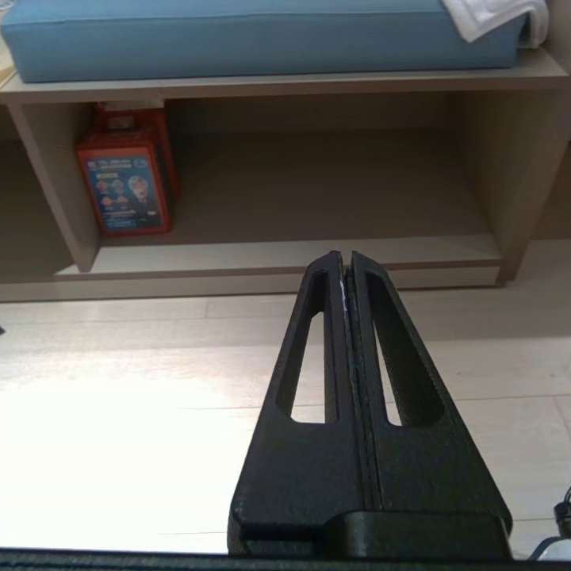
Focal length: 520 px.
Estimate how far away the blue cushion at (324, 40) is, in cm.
69.9
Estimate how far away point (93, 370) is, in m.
0.894
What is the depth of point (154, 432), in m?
0.811
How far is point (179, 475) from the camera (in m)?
0.763
